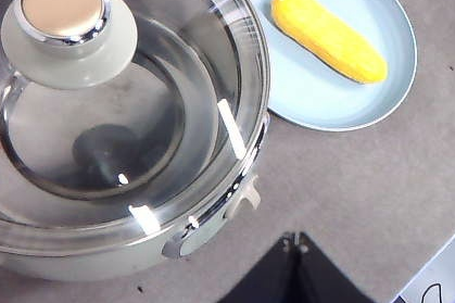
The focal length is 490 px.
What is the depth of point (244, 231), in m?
0.435
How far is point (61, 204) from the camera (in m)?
0.346
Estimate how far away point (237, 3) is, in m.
0.352
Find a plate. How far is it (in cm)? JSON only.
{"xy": [312, 95], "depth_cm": 48.6}
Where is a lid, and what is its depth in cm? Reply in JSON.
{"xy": [104, 55], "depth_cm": 27.2}
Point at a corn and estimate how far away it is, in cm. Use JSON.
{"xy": [300, 15], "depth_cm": 47.7}
